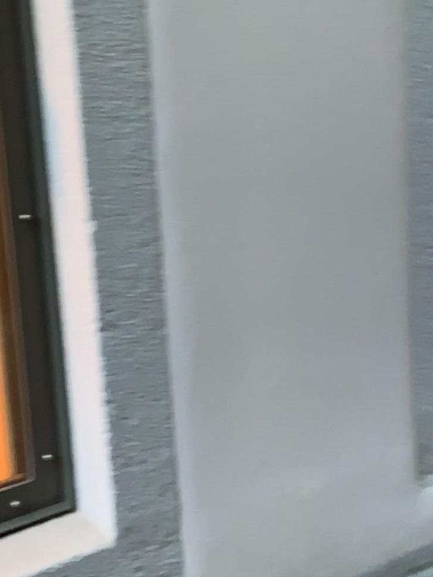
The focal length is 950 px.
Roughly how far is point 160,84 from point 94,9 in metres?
0.18

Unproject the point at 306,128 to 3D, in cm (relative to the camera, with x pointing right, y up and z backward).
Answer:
(18, 33, -193)

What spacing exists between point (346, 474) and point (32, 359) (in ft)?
2.52

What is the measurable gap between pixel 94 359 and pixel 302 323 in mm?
480

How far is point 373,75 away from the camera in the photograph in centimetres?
202

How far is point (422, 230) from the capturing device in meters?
2.16

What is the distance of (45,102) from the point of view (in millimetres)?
1665

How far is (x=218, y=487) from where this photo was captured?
1.93 m

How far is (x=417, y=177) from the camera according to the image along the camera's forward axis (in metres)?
2.13

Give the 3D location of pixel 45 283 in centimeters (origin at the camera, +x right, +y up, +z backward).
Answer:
(-32, 1, -178)

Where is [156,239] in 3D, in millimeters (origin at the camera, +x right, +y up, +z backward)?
(-112, 91, -1747)

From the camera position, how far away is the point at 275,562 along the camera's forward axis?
2053 mm

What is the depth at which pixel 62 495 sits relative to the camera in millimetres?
1871

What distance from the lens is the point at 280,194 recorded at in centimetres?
191

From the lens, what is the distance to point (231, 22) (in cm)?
178
